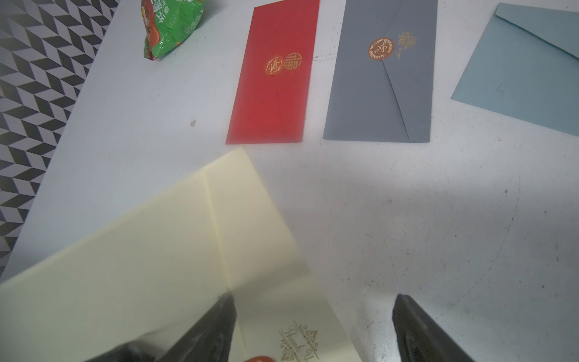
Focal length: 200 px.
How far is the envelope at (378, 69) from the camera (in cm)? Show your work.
True size ≈ 10.7 cm
Edges: (335, 67), (433, 72)
Size in the image = √((433 - 335)² + (72 - 67)²) = 98 px
Depth = focal length × true size / size in the image = 200 × 10.7 / 98 = 21.8 cm
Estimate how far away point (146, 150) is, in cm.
32.1
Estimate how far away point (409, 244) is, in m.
0.182
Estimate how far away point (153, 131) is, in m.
0.329
